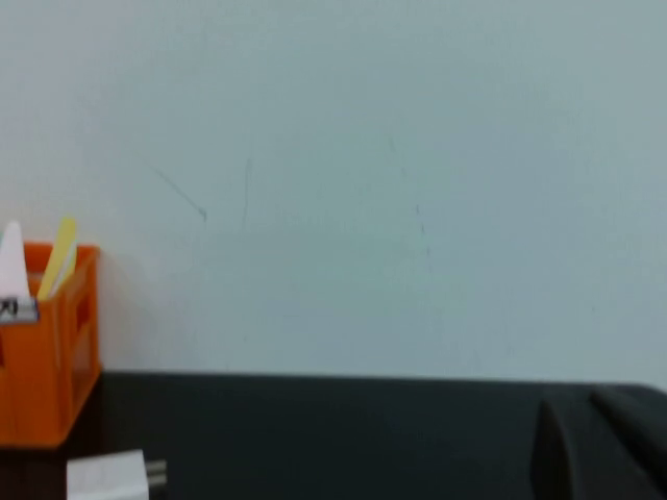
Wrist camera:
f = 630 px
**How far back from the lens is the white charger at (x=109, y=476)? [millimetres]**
451 millimetres

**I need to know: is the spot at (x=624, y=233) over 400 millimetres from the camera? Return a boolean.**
true

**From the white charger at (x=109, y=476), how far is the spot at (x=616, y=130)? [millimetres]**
536 millimetres

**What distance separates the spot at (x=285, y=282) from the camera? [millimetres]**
634 millimetres

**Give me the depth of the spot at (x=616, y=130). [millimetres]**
611 millimetres

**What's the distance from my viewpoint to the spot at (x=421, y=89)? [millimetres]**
583 millimetres

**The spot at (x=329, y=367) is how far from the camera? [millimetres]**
672 millimetres

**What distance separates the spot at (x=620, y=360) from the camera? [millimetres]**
697 millimetres

